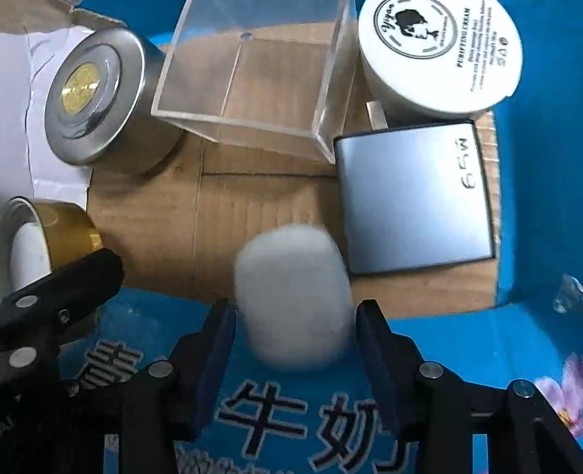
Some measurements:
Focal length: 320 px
[INFO] the grey square case at <418, 203> camera range: 10.1 centimetres
[INFO] camera-to-white cream jar at <439, 45> distance: 8.5 centimetres
[INFO] viewer distance to the point at <183, 460>: 8.5 centimetres
